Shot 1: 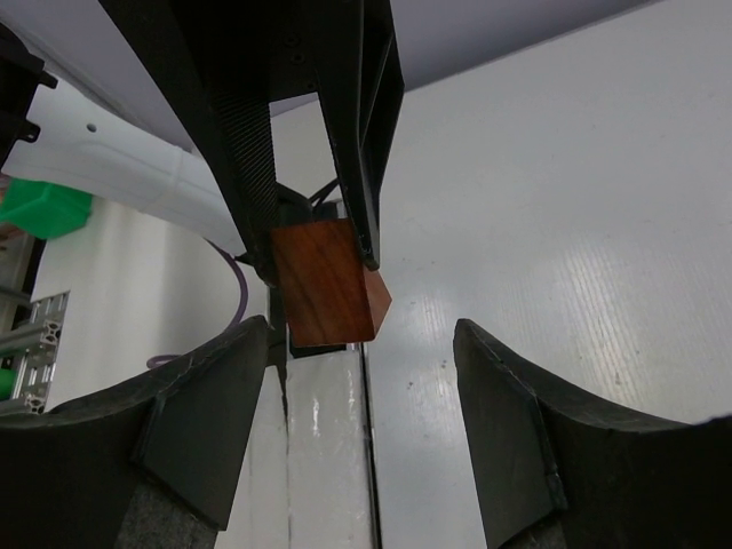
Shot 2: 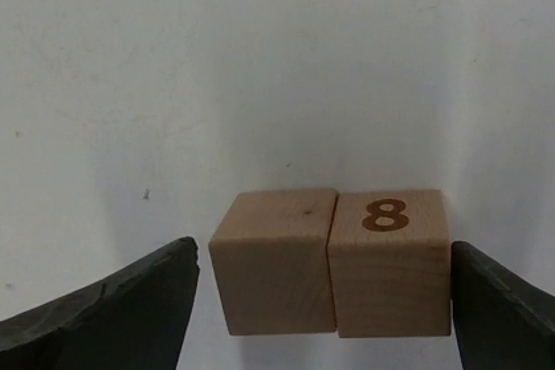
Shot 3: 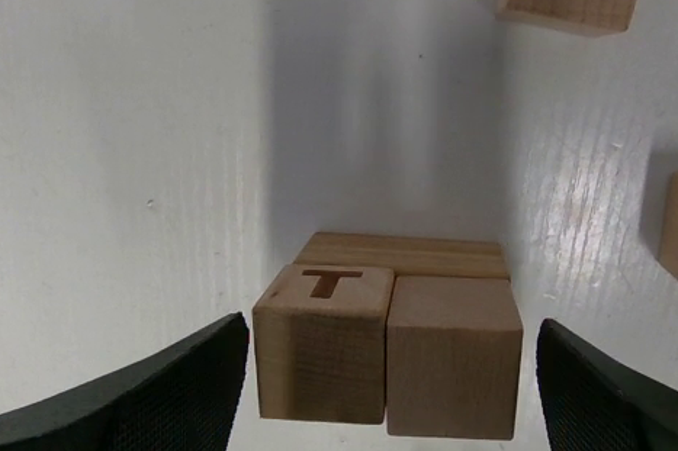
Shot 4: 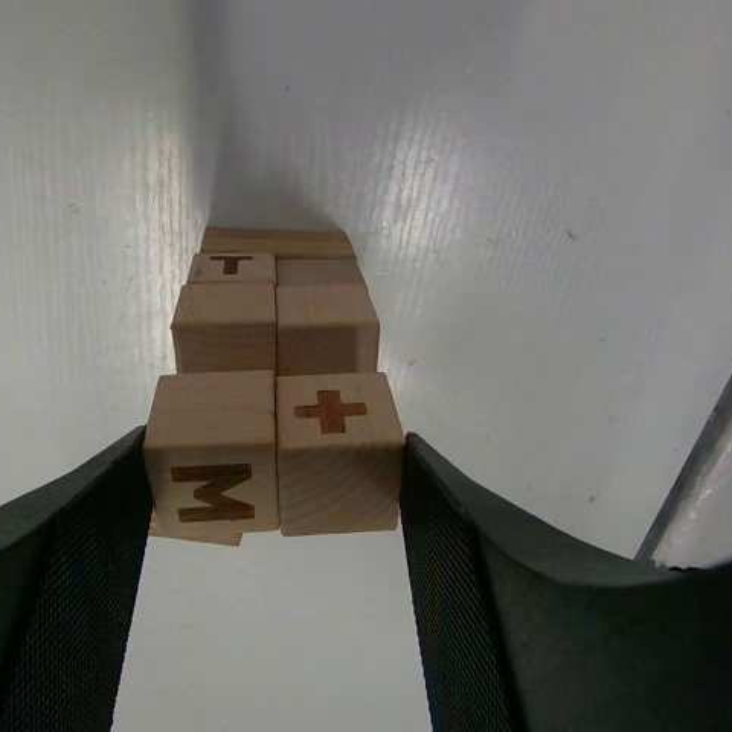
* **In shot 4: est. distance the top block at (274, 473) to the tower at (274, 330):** 4.9 cm
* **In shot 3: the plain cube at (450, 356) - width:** 2.9 cm
